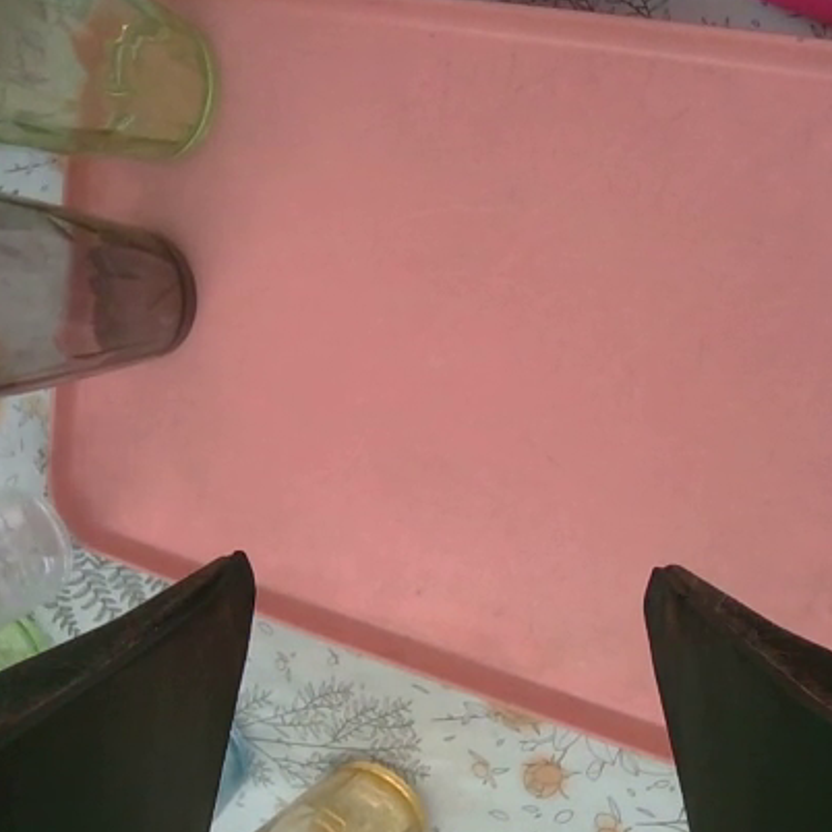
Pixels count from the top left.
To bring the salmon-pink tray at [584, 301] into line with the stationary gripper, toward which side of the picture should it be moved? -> left
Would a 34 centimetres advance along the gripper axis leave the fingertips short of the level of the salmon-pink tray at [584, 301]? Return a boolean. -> false
